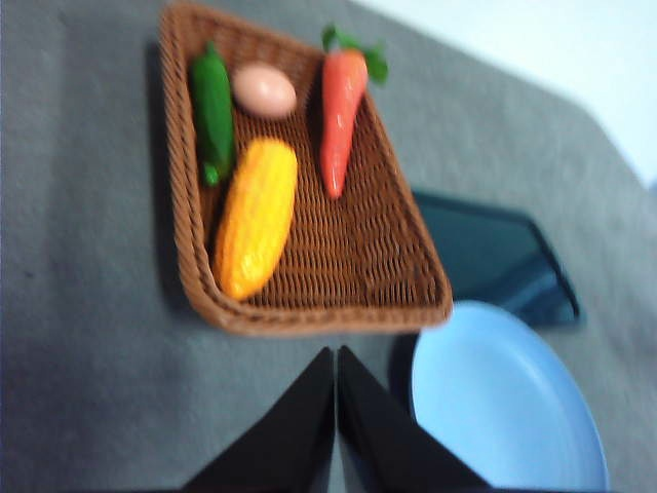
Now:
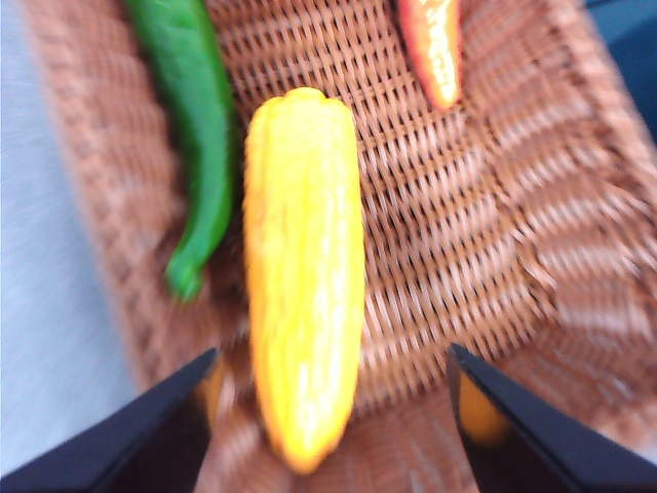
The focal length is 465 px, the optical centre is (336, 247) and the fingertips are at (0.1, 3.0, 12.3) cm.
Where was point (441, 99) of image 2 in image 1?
[333, 190]
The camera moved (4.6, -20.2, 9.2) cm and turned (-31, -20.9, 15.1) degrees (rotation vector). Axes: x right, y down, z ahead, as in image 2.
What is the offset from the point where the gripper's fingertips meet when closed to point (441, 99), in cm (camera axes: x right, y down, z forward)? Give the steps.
In image 1: (333, 190)
Lens distortion: small
With the camera's turn undone = (333, 190) rotated by (31, 20.9, -15.1) degrees = (474, -156)
Disparity in y = -156 - 99 = -255 px
Pixels from centre = -156 - 247 = -403 px
Depth = (focal length · move down - pixels from centre · move ahead) / disparity = (465 · (-20.2) - (-403) · 9.2) / (-255) = (-9393 - (-3707.6)) / (-255) = -5685.4 / (-255) = 22.3 cm
Right of the camera = (x - centre x) · depth / focal length = (441 - 336) · 22.3 / 465 = 5.0 cm
Down from the camera = (y - centre y) · depth / focal length = (99 - 247) · 22.3 / 465 = -7.1 cm
From the fingertips = (right, down, depth) - fingertips = (5.0, -7.1, 22.3) - (0.1, 3.0, 12.3) = (4.9, -10.1, 10.0) cm
Between the fingers? no
